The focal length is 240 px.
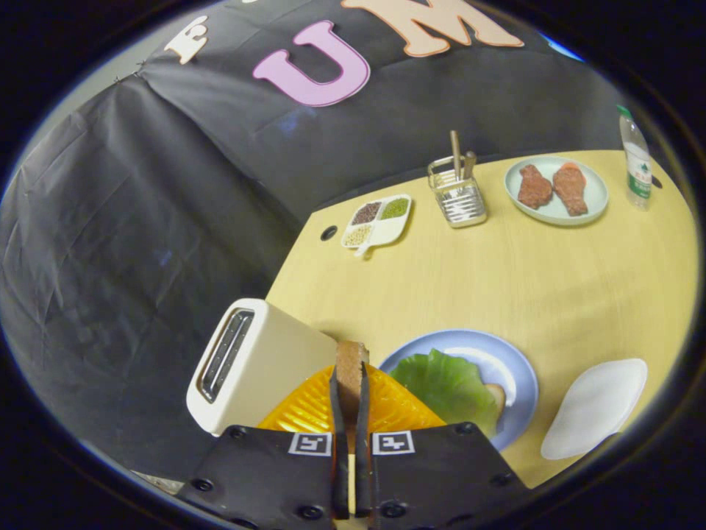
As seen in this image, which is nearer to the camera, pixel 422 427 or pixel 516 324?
pixel 422 427

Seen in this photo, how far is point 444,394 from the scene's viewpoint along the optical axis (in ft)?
0.657

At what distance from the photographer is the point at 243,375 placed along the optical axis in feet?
0.697

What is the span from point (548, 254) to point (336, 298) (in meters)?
0.375

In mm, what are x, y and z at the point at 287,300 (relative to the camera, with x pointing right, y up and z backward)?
(-151, -94, -540)

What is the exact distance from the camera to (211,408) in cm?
17.7

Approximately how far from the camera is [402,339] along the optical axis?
31.8 centimetres

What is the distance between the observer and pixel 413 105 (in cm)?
44.6

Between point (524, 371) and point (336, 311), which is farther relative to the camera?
point (336, 311)

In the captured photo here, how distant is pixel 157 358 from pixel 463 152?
1152mm

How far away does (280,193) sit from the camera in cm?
82.9

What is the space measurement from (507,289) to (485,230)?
13.4 cm

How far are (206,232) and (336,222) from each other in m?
0.458

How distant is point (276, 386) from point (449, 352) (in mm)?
211

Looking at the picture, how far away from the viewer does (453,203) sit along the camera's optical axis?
1.192 ft

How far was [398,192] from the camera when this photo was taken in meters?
0.575

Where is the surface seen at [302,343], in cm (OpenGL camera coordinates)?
(-6.5, -11.5, -29.2)

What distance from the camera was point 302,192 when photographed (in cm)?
80.4

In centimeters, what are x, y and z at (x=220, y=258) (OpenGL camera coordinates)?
(-45.4, 2.9, -74.5)

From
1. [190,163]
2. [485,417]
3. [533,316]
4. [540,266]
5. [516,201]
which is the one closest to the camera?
[485,417]

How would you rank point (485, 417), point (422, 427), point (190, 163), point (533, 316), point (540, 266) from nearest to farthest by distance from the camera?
point (422, 427) < point (485, 417) < point (533, 316) < point (540, 266) < point (190, 163)

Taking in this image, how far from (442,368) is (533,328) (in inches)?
4.97
